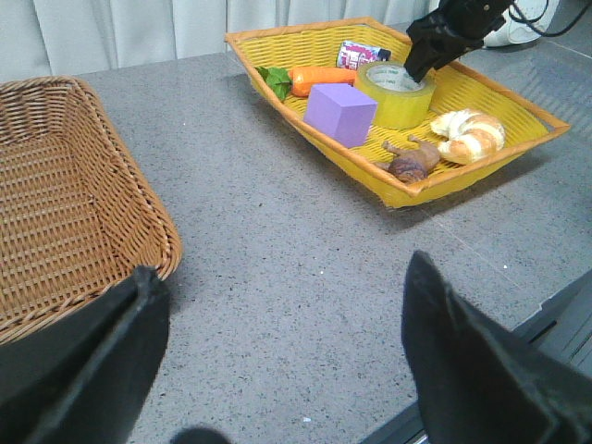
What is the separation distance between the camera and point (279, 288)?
402 mm

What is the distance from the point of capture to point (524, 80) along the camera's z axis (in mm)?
801

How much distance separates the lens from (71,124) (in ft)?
1.686

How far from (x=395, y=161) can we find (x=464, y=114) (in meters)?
0.143

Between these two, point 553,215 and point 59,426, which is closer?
point 59,426

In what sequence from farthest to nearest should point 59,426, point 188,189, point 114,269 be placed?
point 188,189
point 114,269
point 59,426

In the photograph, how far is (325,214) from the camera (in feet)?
1.584

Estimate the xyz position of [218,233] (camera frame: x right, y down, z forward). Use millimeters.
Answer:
(-77, 32, 448)

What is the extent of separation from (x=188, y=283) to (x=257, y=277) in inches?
2.39

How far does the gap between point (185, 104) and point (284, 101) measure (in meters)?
0.140

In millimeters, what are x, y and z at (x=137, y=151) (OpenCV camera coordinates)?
(-191, -60, 545)

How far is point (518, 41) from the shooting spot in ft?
2.961

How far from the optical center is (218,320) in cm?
37.1

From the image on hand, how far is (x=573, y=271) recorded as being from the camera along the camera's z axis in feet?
1.470

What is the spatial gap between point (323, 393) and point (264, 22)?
66.6cm

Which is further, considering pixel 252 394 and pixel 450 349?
pixel 252 394

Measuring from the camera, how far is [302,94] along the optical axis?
65.1cm

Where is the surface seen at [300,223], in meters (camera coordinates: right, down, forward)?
(0.004, 0.023, 0.470)

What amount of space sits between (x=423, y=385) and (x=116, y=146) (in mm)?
402

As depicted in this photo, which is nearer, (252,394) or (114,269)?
(252,394)

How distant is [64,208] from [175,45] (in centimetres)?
40.5

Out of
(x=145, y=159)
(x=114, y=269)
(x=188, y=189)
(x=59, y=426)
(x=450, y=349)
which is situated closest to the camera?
(x=59, y=426)

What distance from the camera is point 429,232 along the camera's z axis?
47.5cm
